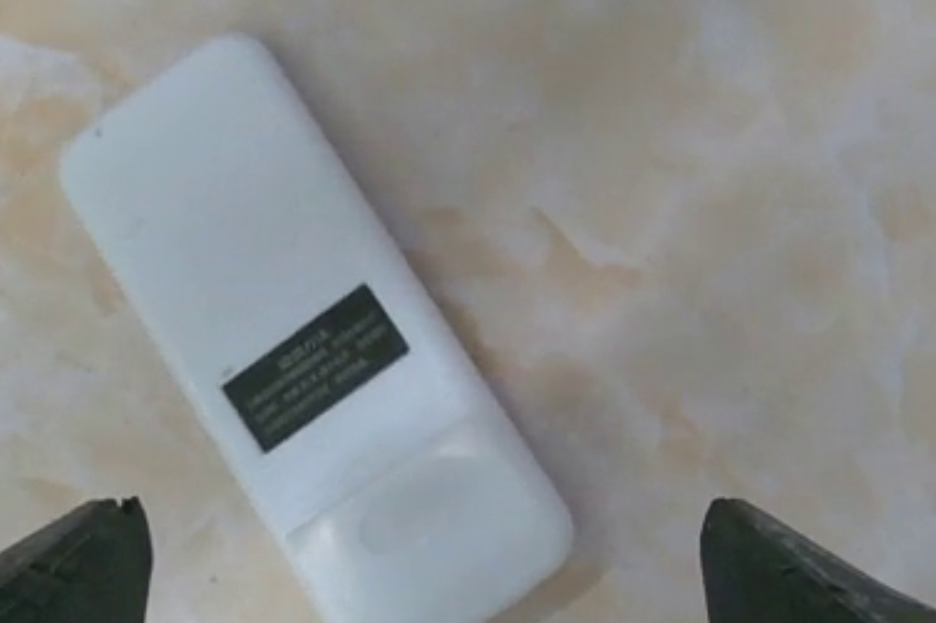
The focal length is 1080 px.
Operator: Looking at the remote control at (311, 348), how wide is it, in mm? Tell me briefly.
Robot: The width of the remote control at (311, 348) is 53mm.
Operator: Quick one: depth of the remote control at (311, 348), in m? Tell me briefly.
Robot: The remote control at (311, 348) sits 0.218m from the camera.
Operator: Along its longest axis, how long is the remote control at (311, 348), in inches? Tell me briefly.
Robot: The true length of the remote control at (311, 348), not its pixel size, is 5.3in.
